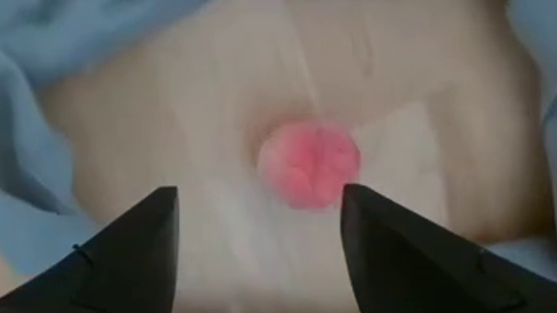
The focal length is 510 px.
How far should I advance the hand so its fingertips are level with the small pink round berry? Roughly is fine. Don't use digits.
fifty millimetres

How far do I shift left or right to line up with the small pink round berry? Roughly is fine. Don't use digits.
right by twenty-one millimetres

